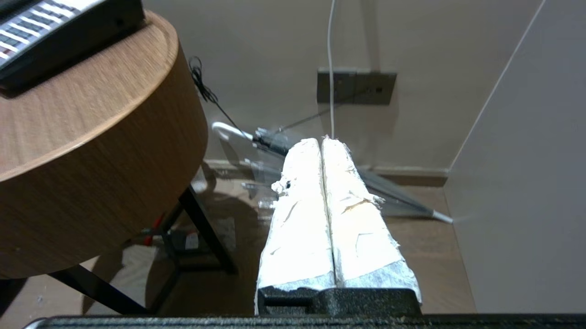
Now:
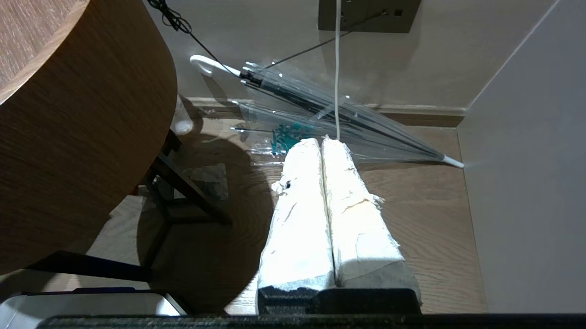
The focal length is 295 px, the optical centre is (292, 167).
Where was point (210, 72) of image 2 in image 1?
[228, 137]
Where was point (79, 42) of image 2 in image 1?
[161, 91]
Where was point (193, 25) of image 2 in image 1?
[218, 98]
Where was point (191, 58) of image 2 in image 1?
[213, 125]
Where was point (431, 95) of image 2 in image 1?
[415, 157]
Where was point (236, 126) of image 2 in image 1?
[247, 182]
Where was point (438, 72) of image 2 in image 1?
[418, 137]
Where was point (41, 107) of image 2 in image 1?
[133, 128]
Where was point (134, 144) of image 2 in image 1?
[178, 169]
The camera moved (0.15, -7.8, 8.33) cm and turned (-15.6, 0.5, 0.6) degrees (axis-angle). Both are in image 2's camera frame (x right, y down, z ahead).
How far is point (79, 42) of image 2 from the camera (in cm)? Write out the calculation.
Same point in image 1: (161, 91)
Lens distortion: small
With the camera's turn undone = (161, 91) rotated by (15.6, -0.5, -0.6) degrees = (141, -3)
Parallax in x = 141 − 79 = 62 px
Pixels from centre = 141 − 292 = -151 px
Depth = (focal length × move right − pixels from centre × move ahead) / parallax = (295 × 0.15 − (-151) × 8.33) / 62 = (44.25 − (-1257.83)) / 62 = 1302.08 / 62 = 21.0 cm
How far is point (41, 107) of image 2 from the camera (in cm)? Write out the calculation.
Same point in image 1: (133, 128)
Lens distortion: small
With the camera's turn undone = (133, 128) rotated by (15.6, -0.5, -0.6) degrees = (116, 42)
Parallax in x = 116 − 41 = 75 px
Pixels from centre = 116 − 292 = -176 px
Depth = (focal length × move right − pixels from centre × move ahead) / parallax = (295 × 0.15 − (-176) × 8.33) / 75 = (44.25 − (-1466.08)) / 75 = 1510.33 / 75 = 20.1 cm
